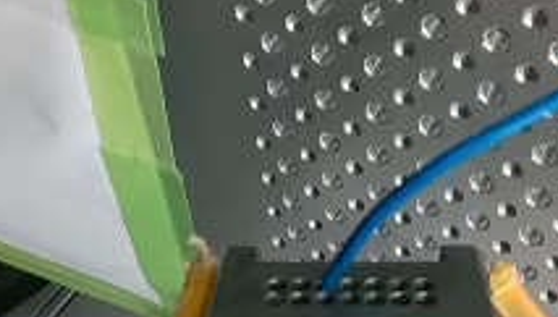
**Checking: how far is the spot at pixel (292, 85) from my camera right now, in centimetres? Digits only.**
29.1

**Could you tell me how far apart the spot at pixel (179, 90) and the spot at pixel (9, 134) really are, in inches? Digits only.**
5.3

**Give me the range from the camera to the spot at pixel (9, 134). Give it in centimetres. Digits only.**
41.7

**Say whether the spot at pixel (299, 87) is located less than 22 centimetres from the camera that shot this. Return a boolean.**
False

